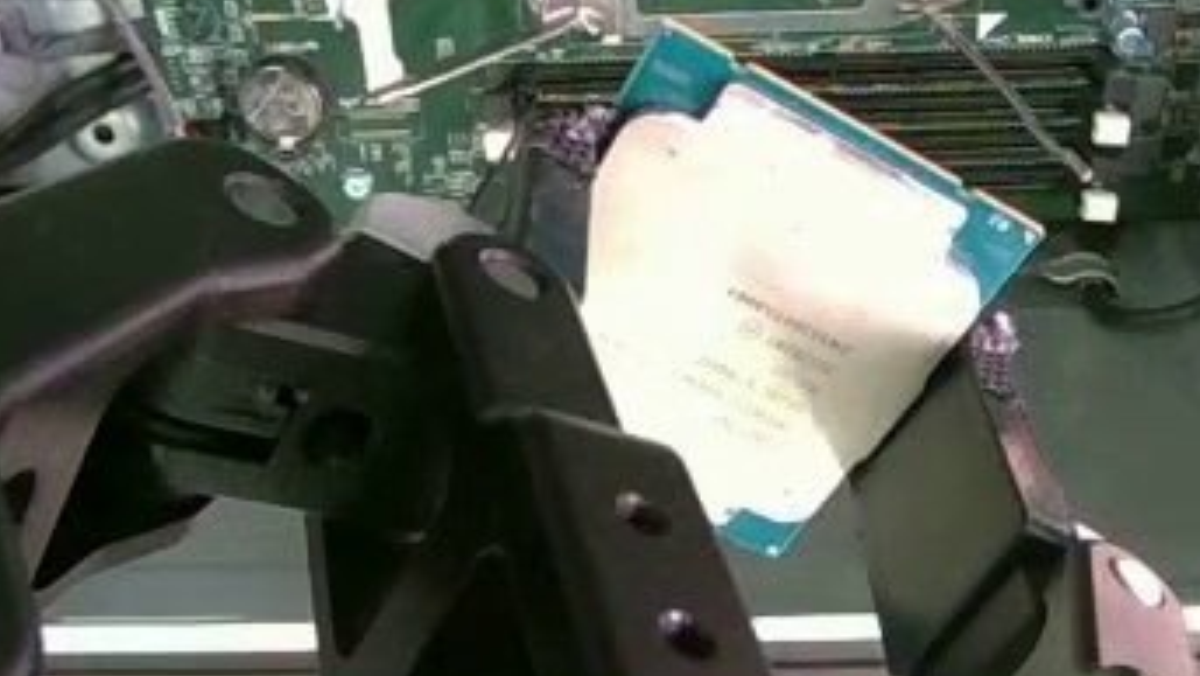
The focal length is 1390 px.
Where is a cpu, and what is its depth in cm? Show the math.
Position in the image: (774, 327)
Endpoints: (588, 212), (915, 401)
Size in pixels = √((915 − 588)² + (401 − 212)²) = 378 px
True size ≈ 4.1 cm
Depth = focal length × true size ÷ size in pixels = 1390 × 4.1 ÷ 378 = 15.1 cm
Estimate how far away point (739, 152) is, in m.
0.14
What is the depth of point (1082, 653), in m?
0.11
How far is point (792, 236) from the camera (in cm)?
14.3
